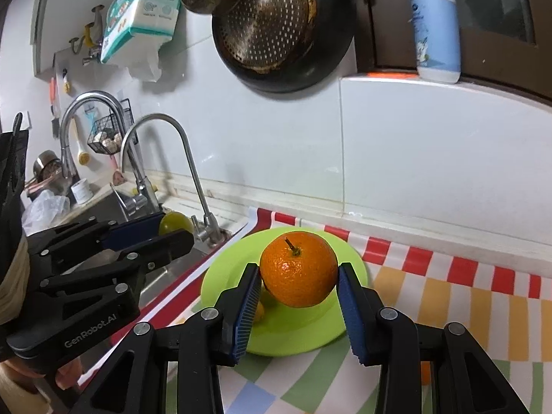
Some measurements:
**Question:** From the camera, how far is the large orange mandarin at 299,274 (cm)? Tell me briefly.
**Answer:** The range from the camera to the large orange mandarin at 299,274 is 11 centimetres.

**Question:** how wide would u say the large orange mandarin at 299,274 is
[cm] Tell me briefly.
**Answer:** The large orange mandarin at 299,274 is roughly 4 centimetres across.

